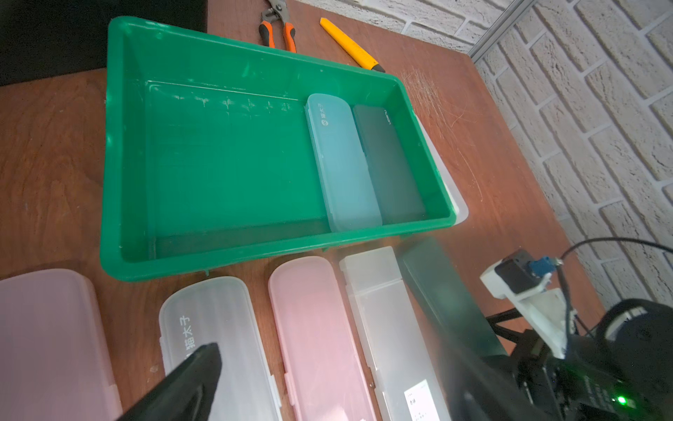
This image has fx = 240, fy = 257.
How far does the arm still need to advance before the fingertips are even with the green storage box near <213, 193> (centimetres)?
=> 18.2
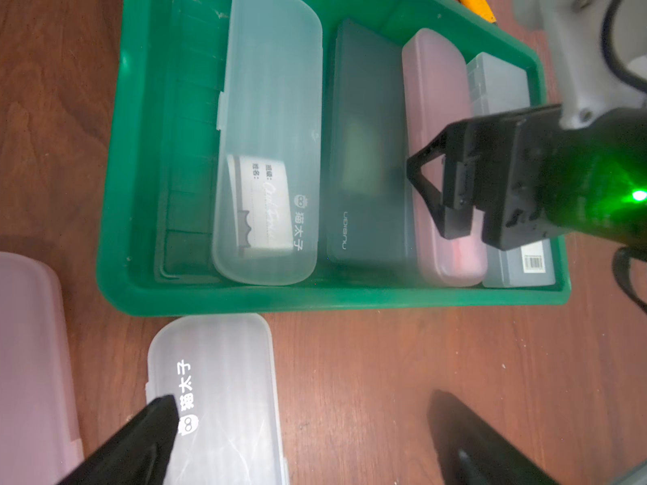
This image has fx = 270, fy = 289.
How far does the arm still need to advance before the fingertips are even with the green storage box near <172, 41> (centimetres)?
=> 16.9
